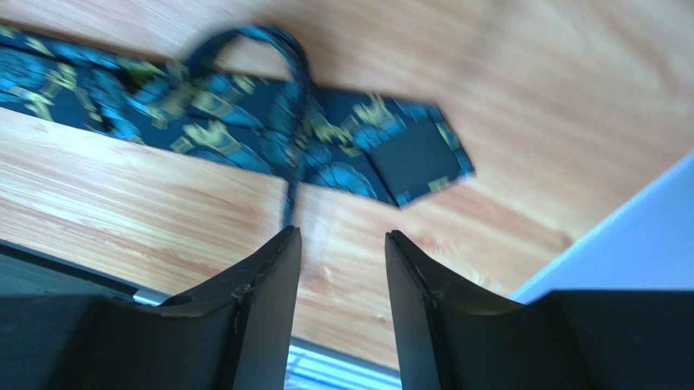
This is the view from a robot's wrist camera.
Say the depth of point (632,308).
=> 33 millimetres.
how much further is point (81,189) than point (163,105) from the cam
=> 69 millimetres.
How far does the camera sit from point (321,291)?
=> 335 millimetres.
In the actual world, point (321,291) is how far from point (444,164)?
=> 178 millimetres.
